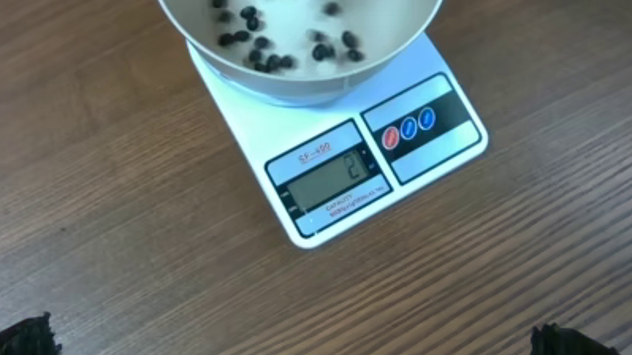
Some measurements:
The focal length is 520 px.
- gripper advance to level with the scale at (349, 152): 23 cm.
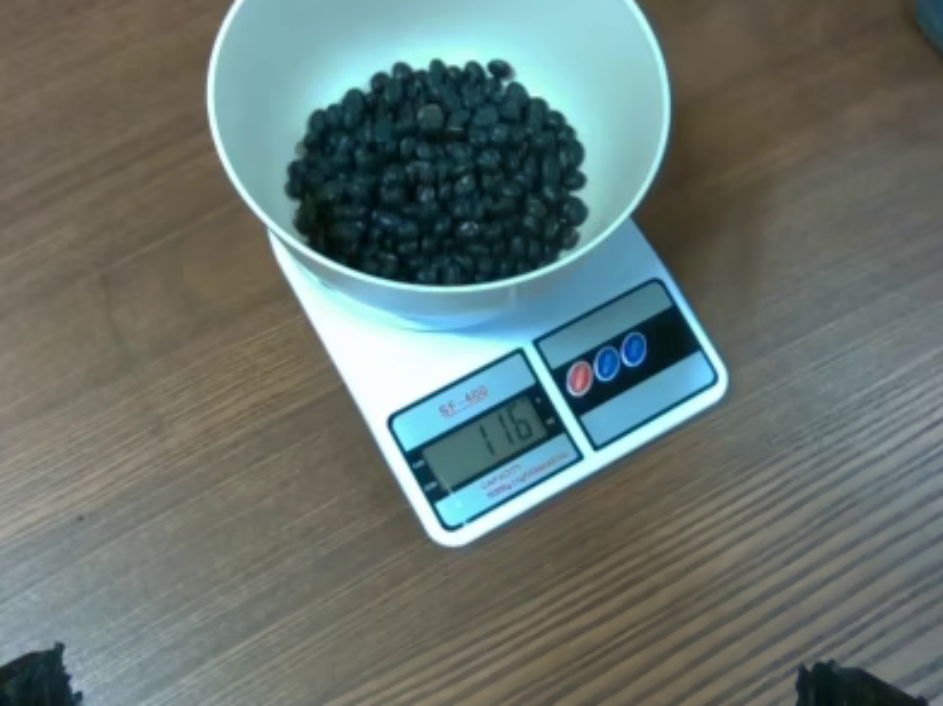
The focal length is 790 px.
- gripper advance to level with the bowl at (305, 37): 28 cm.
